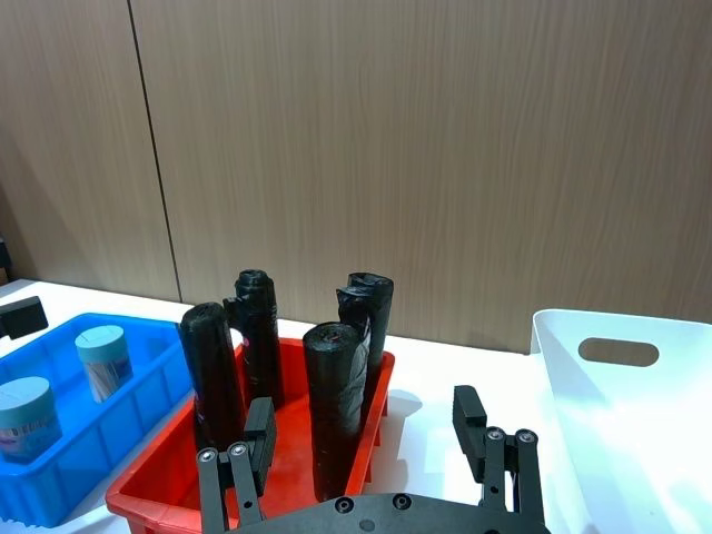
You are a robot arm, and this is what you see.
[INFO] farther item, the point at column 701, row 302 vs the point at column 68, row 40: The point at column 68, row 40
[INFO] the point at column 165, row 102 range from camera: 64.1 cm
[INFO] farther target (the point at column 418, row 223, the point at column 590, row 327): The point at column 418, row 223
